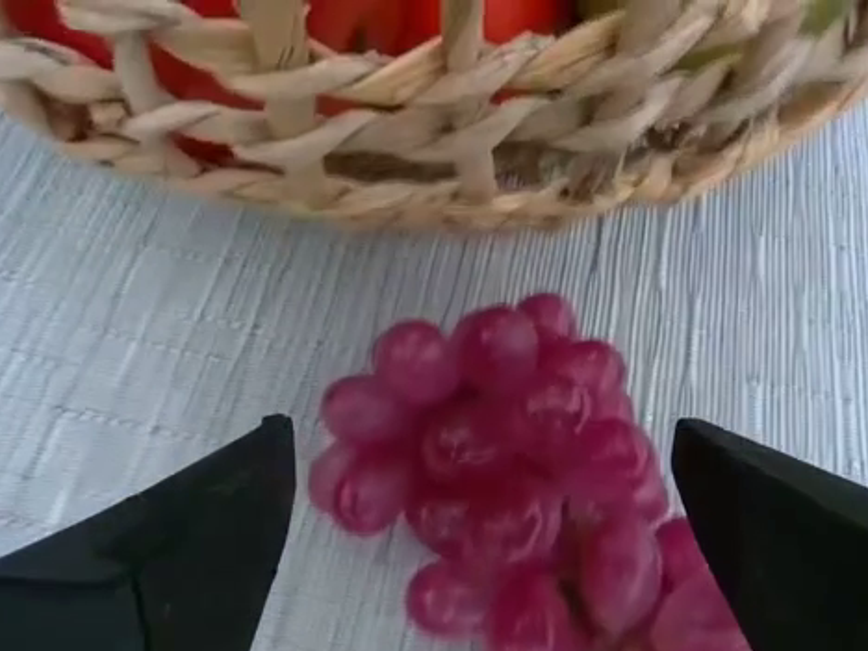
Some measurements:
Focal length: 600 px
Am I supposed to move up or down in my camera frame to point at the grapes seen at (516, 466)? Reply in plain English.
In my own camera frame, to point at the grapes seen at (516, 466) I have to go down.
